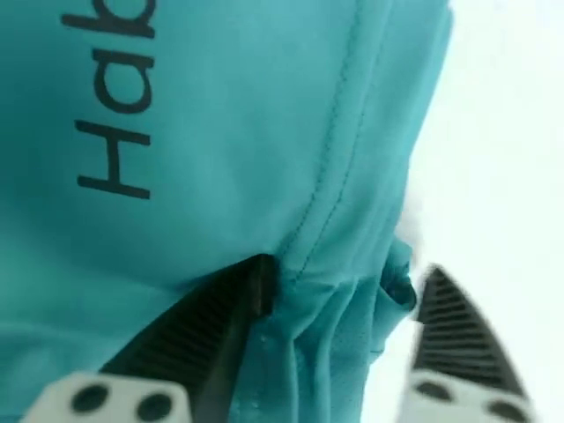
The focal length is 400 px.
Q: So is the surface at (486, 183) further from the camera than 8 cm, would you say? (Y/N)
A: Y
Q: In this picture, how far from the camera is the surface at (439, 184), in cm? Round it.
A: Depth: 11 cm.
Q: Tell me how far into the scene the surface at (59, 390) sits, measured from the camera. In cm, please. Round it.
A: About 7 cm from the camera.
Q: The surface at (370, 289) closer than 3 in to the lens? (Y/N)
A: N
